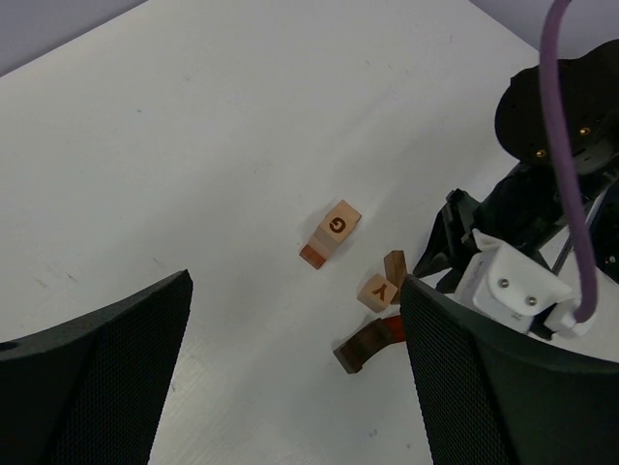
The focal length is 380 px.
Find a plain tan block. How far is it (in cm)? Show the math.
Position in the image: (377, 294)
Opposite edges: (368, 306), (387, 280)
Span in pixels = √((387 - 368)² + (306 - 280)²) = 32 px
Actual span ≈ 3.6 cm
Distance = focal length · actual span / span in pixels = 380 · 3.6 / 32 = 42.8 cm
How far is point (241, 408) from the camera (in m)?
0.383
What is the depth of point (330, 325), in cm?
43.2
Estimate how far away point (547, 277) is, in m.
0.223
